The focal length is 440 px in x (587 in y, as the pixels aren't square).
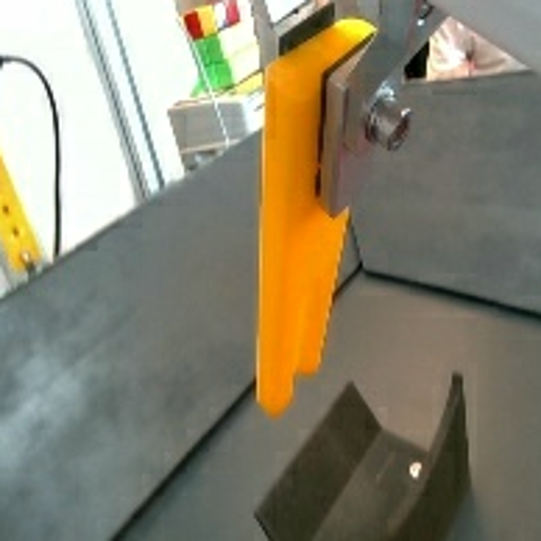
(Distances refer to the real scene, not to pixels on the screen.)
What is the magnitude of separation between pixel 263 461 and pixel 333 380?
95 mm

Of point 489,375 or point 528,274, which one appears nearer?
point 489,375

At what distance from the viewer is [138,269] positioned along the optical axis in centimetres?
47.7

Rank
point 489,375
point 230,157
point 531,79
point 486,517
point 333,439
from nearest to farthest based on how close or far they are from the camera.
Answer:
point 486,517 < point 333,439 < point 489,375 < point 531,79 < point 230,157

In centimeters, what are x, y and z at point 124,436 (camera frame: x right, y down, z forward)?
(-13.4, 11.4, 40.9)

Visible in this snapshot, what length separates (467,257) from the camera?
1.553ft

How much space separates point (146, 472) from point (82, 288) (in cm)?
15.5

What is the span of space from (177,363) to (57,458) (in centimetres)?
12.1

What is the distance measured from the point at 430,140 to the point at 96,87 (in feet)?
1.391

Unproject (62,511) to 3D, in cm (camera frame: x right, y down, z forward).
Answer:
(-17.2, 15.0, 37.2)

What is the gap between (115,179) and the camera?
58.0 centimetres

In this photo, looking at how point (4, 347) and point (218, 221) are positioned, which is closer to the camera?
point (4, 347)

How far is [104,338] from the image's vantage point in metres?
0.438

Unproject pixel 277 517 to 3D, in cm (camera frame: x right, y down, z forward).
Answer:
(0.5, 13.3, 31.7)

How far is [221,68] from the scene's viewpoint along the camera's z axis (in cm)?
124.4

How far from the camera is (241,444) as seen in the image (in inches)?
16.55

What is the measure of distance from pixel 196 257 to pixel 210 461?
0.172 meters

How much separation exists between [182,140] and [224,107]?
0.218 metres

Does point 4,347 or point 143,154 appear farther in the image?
point 143,154

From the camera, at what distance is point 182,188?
53.5 cm

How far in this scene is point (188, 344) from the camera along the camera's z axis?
0.462m

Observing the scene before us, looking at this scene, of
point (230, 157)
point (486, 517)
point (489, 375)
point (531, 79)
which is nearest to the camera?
point (486, 517)

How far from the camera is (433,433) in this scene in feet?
1.188
